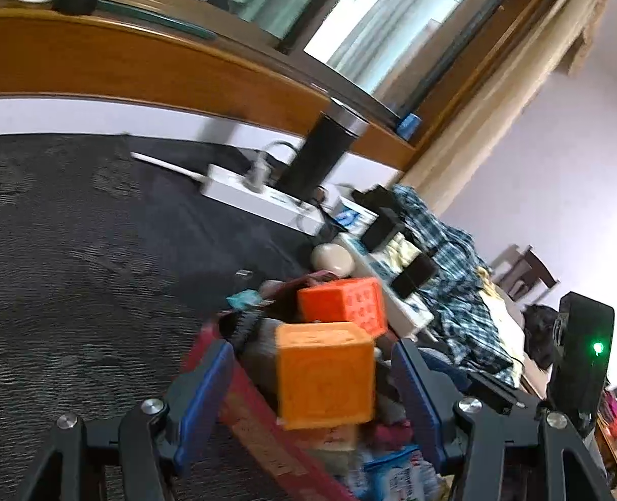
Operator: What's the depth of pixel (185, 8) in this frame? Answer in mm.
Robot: 378 millimeters
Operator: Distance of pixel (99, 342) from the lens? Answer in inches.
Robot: 7.3 inches
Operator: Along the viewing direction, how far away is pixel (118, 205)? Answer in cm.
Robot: 28.7 centimeters
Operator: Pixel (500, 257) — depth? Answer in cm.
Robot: 225.4 centimeters
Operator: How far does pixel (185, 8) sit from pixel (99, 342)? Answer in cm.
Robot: 51.8 centimeters
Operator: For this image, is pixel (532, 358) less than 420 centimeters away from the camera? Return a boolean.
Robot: True
